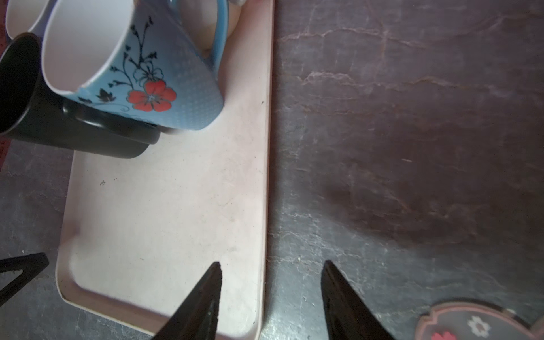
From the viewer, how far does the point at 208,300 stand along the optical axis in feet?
0.249

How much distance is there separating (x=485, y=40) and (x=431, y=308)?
0.175 meters

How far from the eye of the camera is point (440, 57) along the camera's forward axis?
0.140 m

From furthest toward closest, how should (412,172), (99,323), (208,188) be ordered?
1. (99,323)
2. (208,188)
3. (412,172)

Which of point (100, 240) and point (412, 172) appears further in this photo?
point (100, 240)

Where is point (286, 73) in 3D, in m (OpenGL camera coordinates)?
(0.017, 0.080, -0.179)

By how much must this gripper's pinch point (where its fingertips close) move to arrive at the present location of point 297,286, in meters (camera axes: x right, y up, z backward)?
(0.024, -0.040, -0.057)

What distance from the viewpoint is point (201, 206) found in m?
0.188

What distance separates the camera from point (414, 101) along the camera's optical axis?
14.2 cm

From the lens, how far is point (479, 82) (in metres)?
0.131

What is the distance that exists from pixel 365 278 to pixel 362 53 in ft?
0.545

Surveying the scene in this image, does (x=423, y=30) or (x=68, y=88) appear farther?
(x=423, y=30)

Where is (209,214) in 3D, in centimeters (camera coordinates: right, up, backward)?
(-5.7, -4.5, -18.4)

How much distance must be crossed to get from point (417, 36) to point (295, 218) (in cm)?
16.5

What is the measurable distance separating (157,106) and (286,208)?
0.397ft

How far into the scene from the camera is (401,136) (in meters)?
0.142

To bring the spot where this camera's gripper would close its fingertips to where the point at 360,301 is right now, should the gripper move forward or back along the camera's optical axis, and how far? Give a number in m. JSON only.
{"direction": "back", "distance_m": 0.026}

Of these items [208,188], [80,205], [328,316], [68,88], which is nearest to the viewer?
[328,316]

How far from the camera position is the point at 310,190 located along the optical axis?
15.8 centimetres

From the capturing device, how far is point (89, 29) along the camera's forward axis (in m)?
0.127

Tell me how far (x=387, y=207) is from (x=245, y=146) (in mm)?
125

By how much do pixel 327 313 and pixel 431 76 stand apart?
0.166 meters

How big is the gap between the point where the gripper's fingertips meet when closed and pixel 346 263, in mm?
79

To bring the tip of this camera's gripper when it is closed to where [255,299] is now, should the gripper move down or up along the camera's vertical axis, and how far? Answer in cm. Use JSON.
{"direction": "down", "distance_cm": 5.4}

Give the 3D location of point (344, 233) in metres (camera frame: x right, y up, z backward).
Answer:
(0.058, -0.049, -0.146)

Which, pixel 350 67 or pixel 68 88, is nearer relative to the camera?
pixel 68 88

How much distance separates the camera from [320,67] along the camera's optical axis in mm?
169
